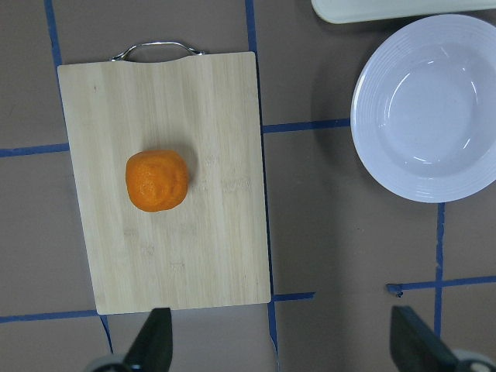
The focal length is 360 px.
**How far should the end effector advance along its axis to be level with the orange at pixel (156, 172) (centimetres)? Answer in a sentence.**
For the fingertips to be even with the orange at pixel (156, 172), the arm must advance 24.2cm.

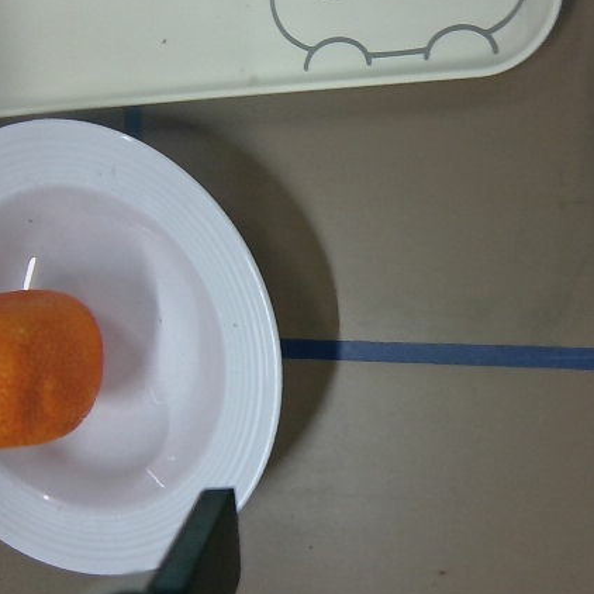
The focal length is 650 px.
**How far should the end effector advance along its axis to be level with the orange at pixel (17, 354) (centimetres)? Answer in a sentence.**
For the fingertips to be even with the orange at pixel (17, 354), the arm must advance 12.1cm.

